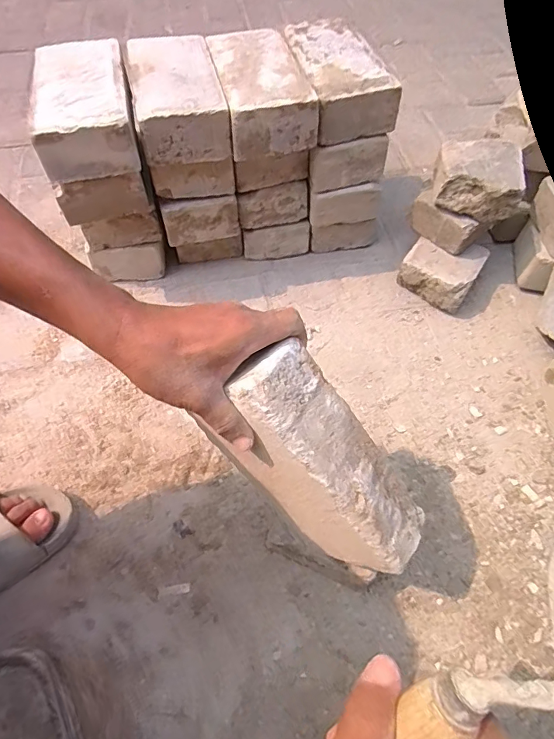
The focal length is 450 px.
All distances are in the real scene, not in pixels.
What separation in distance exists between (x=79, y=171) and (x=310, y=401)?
401 mm

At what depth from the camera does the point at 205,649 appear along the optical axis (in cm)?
45.0

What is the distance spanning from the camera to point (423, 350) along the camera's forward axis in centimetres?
65.2

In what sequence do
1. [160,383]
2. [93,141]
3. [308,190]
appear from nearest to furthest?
1. [160,383]
2. [93,141]
3. [308,190]

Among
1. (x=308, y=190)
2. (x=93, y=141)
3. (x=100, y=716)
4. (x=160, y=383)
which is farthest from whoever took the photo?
(x=308, y=190)

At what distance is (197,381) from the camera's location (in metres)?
0.289

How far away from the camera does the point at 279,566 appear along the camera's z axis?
0.490 meters

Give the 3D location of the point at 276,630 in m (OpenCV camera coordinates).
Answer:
(-0.001, 0.270, 0.463)

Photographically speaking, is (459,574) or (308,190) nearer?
(459,574)

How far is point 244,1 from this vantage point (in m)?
1.220

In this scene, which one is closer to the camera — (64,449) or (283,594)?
(283,594)

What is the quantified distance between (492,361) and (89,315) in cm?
56.3

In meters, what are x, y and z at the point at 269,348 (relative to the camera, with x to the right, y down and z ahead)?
(-0.006, -0.014, 0.313)

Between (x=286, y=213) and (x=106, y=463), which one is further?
(x=286, y=213)

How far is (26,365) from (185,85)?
1.377 feet

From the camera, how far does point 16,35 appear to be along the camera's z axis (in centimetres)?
109.0

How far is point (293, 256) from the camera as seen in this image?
72.5cm

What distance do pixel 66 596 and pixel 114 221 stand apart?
46.0cm

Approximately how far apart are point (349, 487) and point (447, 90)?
0.989m

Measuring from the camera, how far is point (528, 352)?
2.128 feet

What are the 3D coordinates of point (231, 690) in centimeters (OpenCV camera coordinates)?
(-4.4, 31.2, 43.5)

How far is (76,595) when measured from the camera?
474 mm

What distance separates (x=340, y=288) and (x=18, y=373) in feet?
1.577
